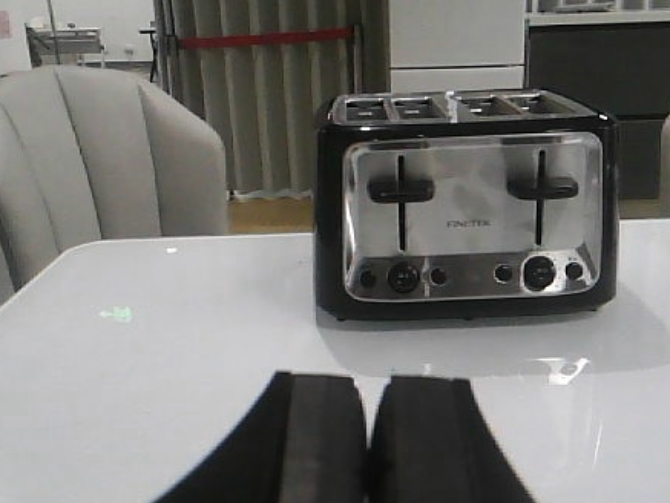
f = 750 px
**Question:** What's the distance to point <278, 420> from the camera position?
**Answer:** 102 mm

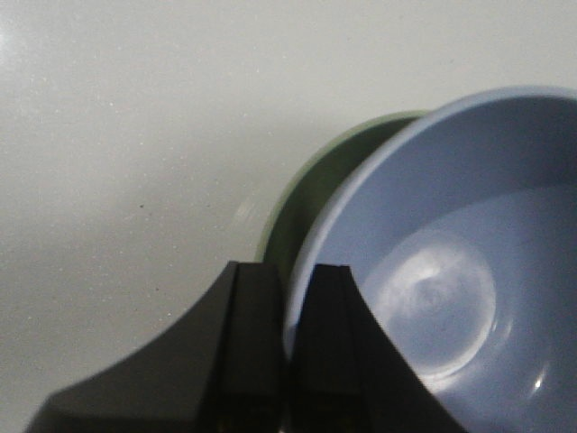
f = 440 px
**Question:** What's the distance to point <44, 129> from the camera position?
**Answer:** 180 mm

